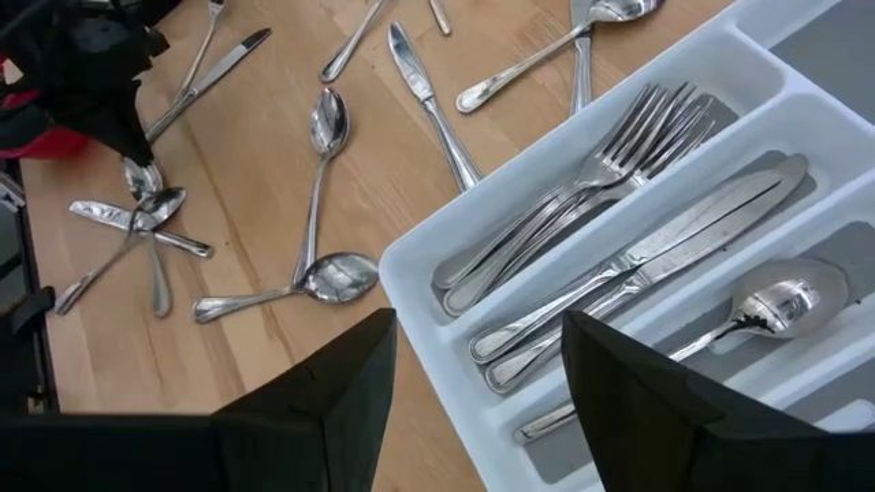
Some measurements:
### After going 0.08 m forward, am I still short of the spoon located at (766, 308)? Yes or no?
Yes.

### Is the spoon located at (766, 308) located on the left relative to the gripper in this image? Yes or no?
No.

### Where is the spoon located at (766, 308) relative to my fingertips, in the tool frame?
0.161 m right, 0.055 m down, 0.110 m forward.

